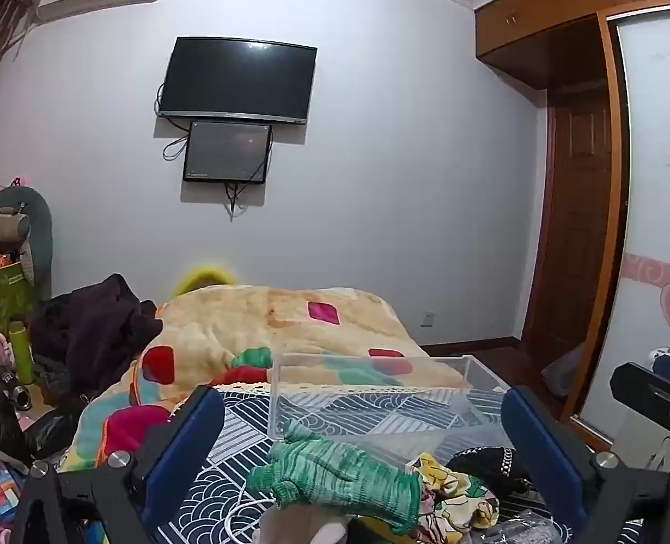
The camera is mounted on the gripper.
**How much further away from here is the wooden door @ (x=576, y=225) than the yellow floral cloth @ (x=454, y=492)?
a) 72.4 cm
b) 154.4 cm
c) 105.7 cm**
b

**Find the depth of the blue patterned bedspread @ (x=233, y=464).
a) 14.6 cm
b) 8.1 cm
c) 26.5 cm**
c

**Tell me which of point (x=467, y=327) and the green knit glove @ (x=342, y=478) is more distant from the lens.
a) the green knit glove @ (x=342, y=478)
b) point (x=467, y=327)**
b

